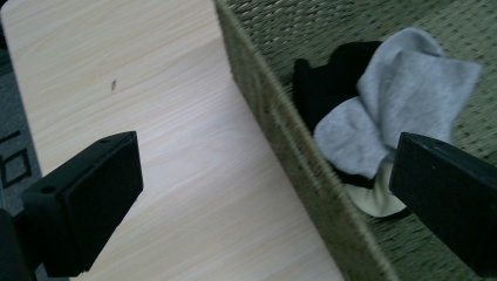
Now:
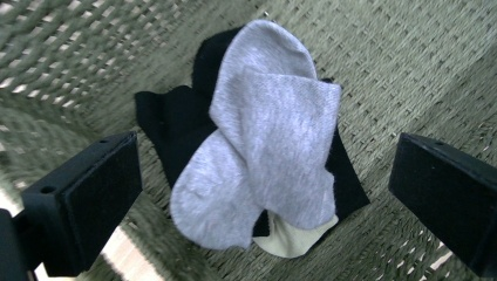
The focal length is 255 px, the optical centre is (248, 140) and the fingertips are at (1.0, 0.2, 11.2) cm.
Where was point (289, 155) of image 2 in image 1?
[428, 109]
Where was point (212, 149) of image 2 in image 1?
[349, 108]
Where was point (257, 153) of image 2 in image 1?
[395, 110]
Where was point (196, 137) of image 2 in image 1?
[336, 99]
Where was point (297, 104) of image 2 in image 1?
[442, 77]
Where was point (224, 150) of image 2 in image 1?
[360, 110]
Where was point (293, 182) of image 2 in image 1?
[427, 128]
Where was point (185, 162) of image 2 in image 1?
[325, 113]
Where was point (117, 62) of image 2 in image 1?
[278, 41]
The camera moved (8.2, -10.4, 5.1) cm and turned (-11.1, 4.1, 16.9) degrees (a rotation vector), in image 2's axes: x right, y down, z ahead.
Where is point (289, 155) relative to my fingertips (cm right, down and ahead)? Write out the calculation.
In image 1: (428, 109)
Lens distortion: small
Without the rotation = (428, 109) rotated by (11.1, -4.1, -16.9) degrees = (388, 10)
Parallax in y = 10 − 155 = -145 px
Pixels from centre = 10 − 140 = -130 px
Depth = (focal length × move down − pixels from centre × move ahead) ÷ parallax = (255 × (-10.4) − (-130) × 5.1) ÷ (-145) = (-2652 − (-663)) ÷ (-145) = -1989 ÷ (-145) = 13.7 cm
Right of the camera = (x − centre x) × depth ÷ focal length = (289 − 248) × 13.7 ÷ 255 = 2.2 cm
Down from the camera = (y − centre y) × depth ÷ focal length = (155 − 140) × 13.7 ÷ 255 = 0.8 cm
From the fingertips = (right, down, depth) − fingertips = (2.2, 0.8, 13.7) − (1.0, 0.2, 11.2) = (1.2, 0.6, 2.5) cm
Would the fingertips close on that exact spot? no
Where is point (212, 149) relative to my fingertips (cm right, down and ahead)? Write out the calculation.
In image 1: (349, 108)
Lens distortion: small
Without the rotation = (349, 108) rotated by (11.1, -4.1, -16.9) degrees = (312, 31)
Parallax in y = 31 − 149 = -118 px
Pixels from centre = 31 − 140 = -109 px
Depth = (focal length × move down − pixels from centre × move ahead) ÷ parallax = (255 × (-10.4) − (-109) × 5.1) ÷ (-118) = (-2652 − (-555.9)) ÷ (-118) = -2096.1 ÷ (-118) = 17.8 cm
Right of the camera = (x − centre x) × depth ÷ focal length = (212 − 248) × 17.8 ÷ 255 = -2.5 cm
Down from the camera = (y − centre y) × depth ÷ focal length = (149 − 140) × 17.8 ÷ 255 = 0.6 cm
From the fingertips = (right, down, depth) − fingertips = (-2.5, 0.6, 17.8) − (1.0, 0.2, 11.2) = (-3.5, 0.4, 6.6) cm
Would the fingertips close on that exact spot? no
